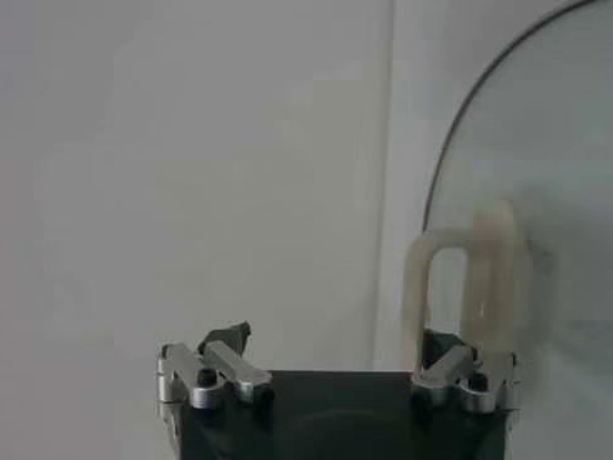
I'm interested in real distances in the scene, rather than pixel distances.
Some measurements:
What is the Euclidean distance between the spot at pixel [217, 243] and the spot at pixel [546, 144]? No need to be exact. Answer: It comes to 35 cm.
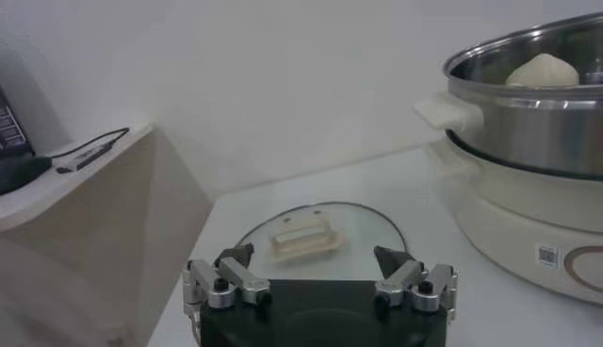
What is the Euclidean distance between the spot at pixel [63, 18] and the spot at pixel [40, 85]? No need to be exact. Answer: It comes to 15 cm.
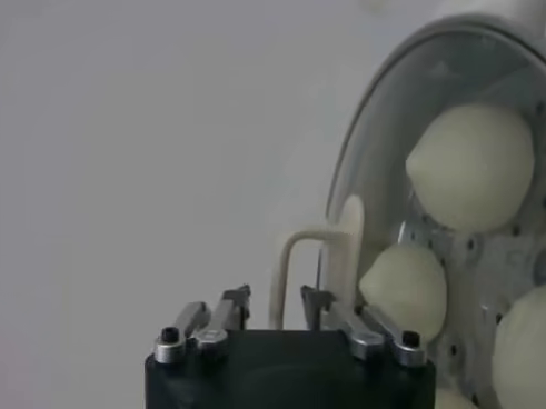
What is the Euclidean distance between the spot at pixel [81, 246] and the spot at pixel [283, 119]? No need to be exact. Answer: It comes to 32 cm.
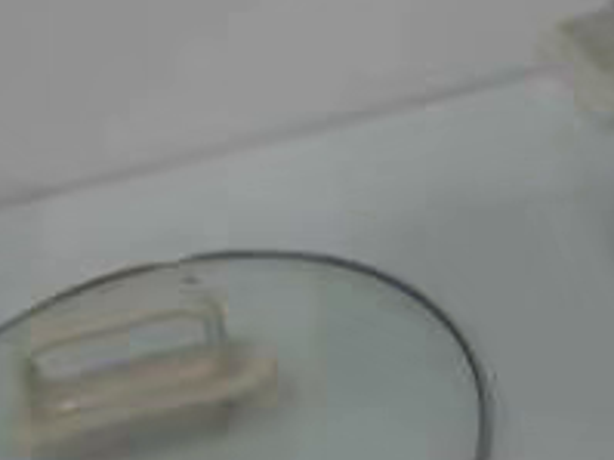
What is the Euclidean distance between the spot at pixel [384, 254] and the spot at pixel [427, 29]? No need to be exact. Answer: It comes to 19 cm.
